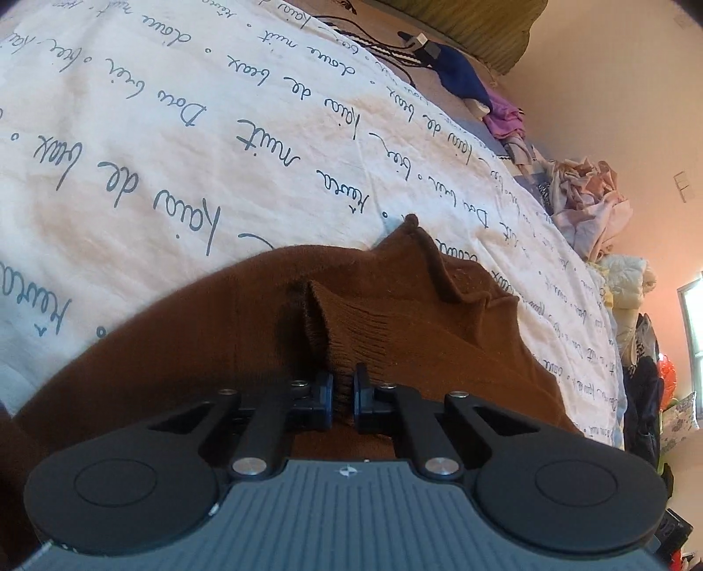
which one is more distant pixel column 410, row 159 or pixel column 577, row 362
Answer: I think pixel column 577, row 362.
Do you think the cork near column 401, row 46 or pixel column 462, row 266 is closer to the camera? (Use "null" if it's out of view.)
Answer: null
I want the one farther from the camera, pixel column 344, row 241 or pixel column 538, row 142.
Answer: Pixel column 538, row 142 is further away.
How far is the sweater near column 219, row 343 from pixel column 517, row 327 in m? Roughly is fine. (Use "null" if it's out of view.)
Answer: Somewhere around 0.28 meters.
